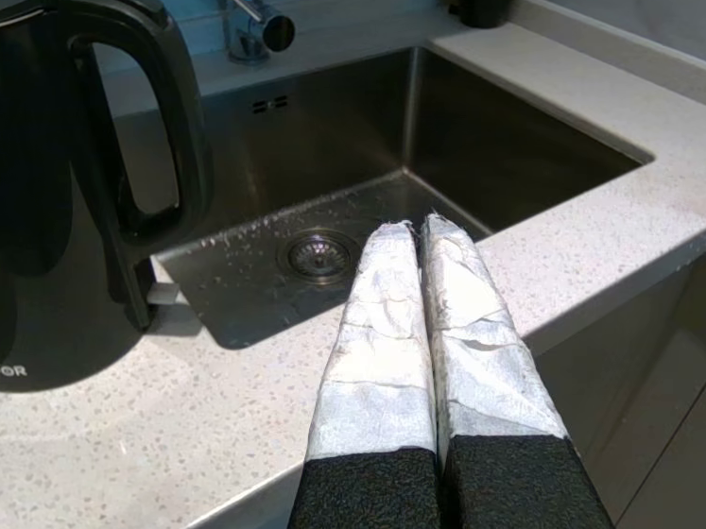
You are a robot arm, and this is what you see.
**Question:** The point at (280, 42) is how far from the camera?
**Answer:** Approximately 69.2 centimeters.

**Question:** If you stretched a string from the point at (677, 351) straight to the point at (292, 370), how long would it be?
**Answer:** Approximately 49.5 centimeters.

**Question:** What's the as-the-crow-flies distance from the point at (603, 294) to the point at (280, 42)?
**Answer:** Approximately 44.2 centimeters.

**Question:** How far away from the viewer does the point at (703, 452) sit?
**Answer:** Approximately 72.2 centimeters.

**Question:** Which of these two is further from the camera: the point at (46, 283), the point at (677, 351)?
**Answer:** The point at (677, 351).

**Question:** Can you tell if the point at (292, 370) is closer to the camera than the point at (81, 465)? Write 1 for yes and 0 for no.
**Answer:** 0

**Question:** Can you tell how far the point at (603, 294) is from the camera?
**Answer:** Approximately 48.9 centimeters.

